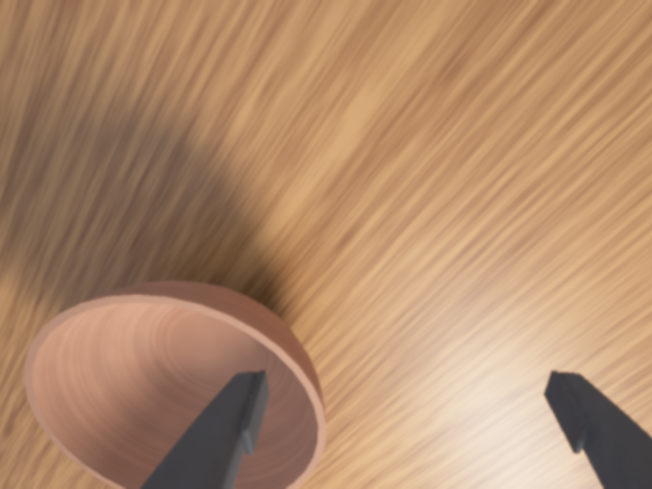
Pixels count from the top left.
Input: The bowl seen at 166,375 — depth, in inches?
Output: 7.2 in
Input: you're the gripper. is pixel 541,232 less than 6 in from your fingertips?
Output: Yes
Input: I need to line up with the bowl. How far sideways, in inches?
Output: Left 4.3 in
